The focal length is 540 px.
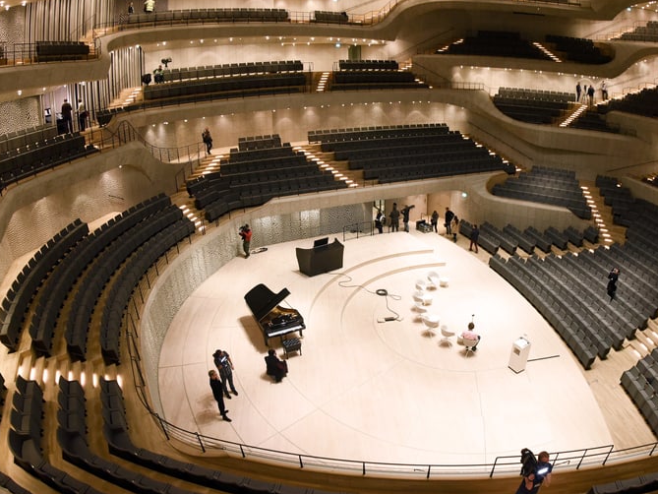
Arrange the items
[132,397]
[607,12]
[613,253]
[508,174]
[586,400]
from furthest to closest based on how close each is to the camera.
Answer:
[607,12] → [508,174] → [613,253] → [586,400] → [132,397]

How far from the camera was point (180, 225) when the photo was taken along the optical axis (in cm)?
1345

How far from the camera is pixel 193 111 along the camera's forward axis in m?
17.3

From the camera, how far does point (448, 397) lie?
965cm

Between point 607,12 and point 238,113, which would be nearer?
point 238,113

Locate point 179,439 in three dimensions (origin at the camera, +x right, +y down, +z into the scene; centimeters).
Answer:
(-210, 272, 790)

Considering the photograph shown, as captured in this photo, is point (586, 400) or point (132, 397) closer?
point (132, 397)

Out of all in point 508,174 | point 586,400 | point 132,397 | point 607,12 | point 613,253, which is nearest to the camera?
point 132,397

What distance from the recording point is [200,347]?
11.1m

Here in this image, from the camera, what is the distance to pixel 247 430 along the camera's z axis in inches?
350

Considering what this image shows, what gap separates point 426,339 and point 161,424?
5.70m

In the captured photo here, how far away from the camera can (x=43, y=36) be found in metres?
15.7

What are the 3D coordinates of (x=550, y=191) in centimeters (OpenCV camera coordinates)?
(717, -180, 1691)

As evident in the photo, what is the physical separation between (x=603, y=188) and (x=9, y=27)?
18140 millimetres

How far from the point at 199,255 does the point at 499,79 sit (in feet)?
53.5

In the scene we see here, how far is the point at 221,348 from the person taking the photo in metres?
11.0

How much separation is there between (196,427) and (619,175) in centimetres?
1686

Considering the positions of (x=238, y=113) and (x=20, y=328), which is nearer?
(x=20, y=328)

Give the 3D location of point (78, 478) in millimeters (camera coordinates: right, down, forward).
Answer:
(-2699, 2510, 6155)

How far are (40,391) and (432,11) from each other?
71.9 ft

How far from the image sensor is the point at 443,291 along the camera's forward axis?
13492mm

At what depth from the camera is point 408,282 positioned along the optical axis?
14.1 metres

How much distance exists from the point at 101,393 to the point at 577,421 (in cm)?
746
